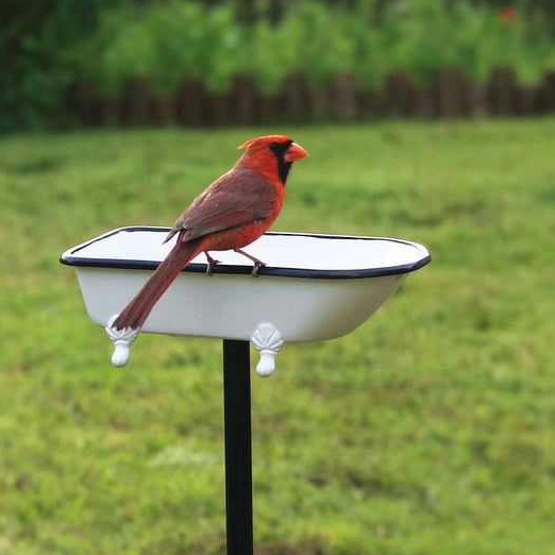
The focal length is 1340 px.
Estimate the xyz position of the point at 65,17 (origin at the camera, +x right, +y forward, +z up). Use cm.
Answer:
(-144, 906, 177)

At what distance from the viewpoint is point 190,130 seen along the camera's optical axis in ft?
30.1

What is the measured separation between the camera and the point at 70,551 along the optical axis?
3.84 metres

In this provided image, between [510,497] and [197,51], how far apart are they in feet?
20.5

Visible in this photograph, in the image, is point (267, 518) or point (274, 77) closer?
point (267, 518)

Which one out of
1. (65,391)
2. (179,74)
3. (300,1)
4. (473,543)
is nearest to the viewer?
(473,543)

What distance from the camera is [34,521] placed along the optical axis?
3983mm

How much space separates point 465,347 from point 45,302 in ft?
5.75

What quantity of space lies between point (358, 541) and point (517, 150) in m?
4.93

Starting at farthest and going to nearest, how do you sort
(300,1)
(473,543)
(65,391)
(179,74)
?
(300,1) > (179,74) > (65,391) > (473,543)

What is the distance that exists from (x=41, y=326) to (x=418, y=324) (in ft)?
4.97

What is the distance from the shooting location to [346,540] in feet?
12.9

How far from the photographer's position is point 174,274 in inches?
84.2

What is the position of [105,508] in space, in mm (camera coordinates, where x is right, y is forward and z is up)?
(-520, 4058, -701)

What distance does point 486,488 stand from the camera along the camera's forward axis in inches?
171

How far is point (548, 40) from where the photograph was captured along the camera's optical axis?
38.6ft

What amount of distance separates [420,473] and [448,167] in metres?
3.75

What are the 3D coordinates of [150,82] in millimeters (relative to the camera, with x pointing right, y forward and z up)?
(-894, 9398, 1373)

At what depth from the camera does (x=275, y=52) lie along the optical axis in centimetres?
1017

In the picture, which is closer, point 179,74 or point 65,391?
point 65,391

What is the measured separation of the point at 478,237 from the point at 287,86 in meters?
3.25

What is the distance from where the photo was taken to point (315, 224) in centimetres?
650

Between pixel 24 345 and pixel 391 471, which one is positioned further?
pixel 24 345
